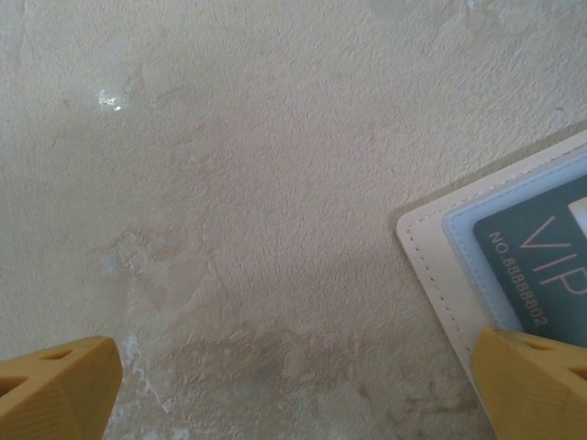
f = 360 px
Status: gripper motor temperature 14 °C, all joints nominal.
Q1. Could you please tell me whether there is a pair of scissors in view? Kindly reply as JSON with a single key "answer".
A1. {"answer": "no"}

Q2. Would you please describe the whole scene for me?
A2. A mottled beige, textured surface fills most of the view, with a small bright reflection toward the upper left. On the right, partly out of frame, lies a pale holder with stitched edges and a dark card showing through a clear window. Two yellow gripper fingers reach in from the lower corners.

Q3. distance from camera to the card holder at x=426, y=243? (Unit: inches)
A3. 3.9

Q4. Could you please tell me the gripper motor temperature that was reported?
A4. It is 14 °C.

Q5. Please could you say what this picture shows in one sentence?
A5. The picture shows a gripper's two yellow fingers above a mottled beige surface, with a stitched pale holder containing a dark card at the right.

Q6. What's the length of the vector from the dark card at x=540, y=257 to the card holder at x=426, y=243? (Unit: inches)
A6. 1.1

